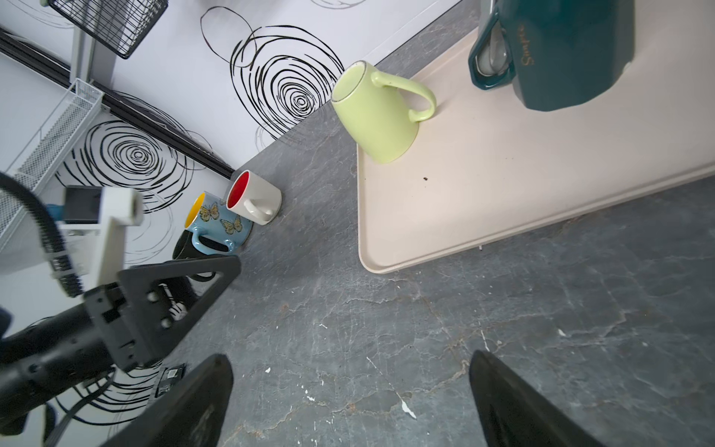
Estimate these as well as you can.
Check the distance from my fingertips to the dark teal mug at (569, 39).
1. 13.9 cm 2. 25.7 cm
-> 2
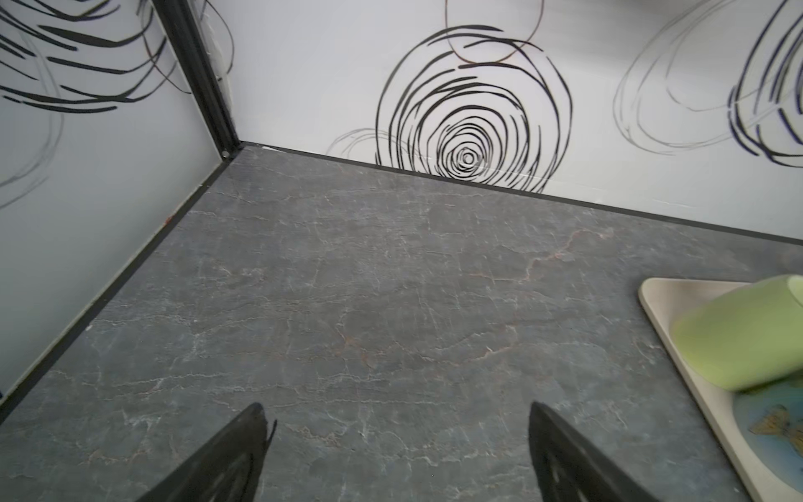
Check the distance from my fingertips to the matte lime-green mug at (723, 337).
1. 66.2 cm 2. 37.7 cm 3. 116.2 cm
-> 2
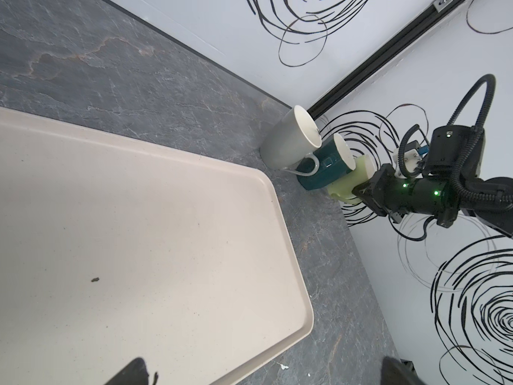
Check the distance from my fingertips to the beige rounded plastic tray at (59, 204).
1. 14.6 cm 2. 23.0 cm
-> 2
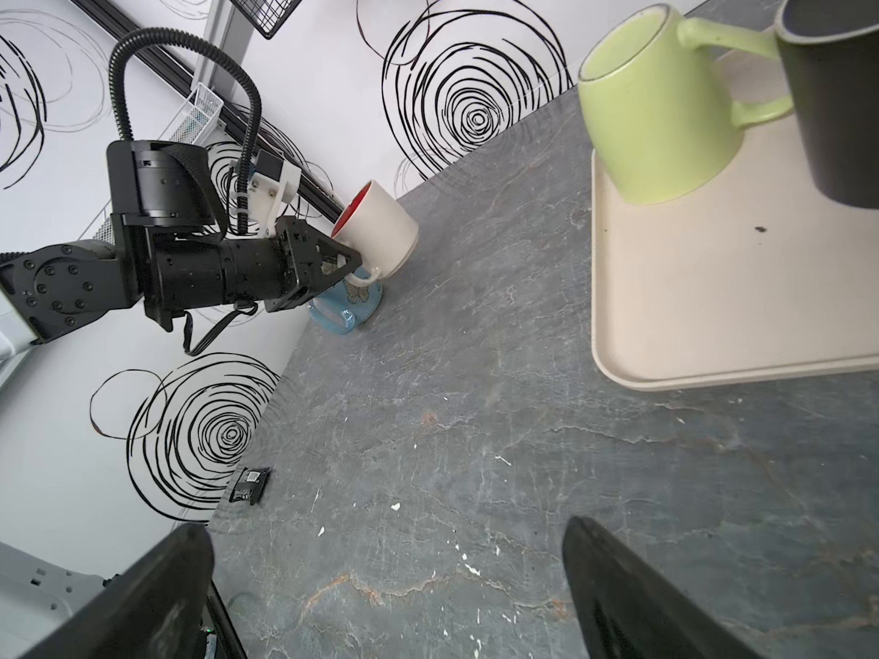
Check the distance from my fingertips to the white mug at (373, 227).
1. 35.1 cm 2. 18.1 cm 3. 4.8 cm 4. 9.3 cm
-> 1
